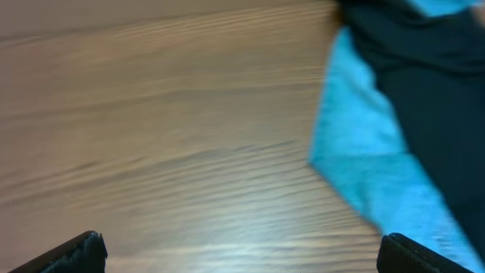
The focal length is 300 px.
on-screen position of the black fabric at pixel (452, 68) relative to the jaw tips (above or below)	above
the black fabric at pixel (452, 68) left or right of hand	right
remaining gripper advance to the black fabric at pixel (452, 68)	32.1 cm
